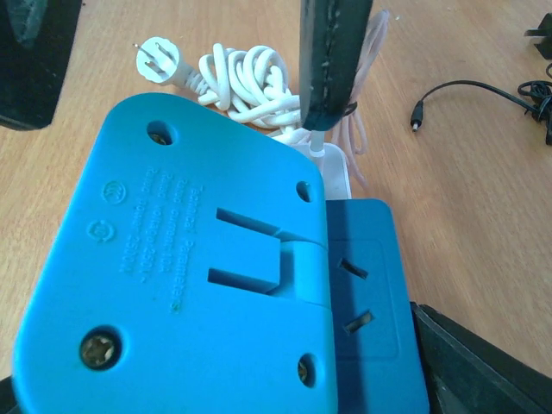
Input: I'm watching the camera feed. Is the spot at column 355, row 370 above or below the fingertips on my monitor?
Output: below
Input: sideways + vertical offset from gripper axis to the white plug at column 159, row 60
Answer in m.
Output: 0.088 m left, 0.059 m up
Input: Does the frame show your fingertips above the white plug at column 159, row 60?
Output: no
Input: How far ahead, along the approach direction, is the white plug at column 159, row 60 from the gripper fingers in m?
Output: 0.204 m
